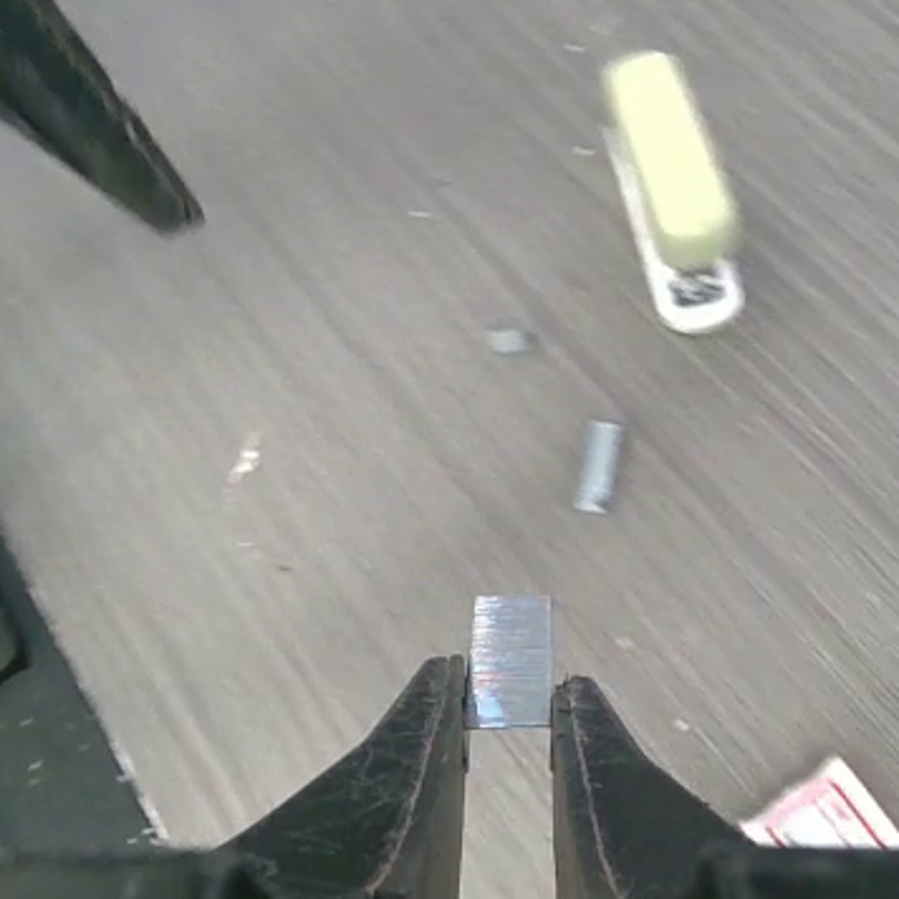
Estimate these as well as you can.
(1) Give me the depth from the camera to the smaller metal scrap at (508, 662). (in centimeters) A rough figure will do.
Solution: 15
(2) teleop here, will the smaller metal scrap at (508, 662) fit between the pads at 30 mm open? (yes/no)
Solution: yes
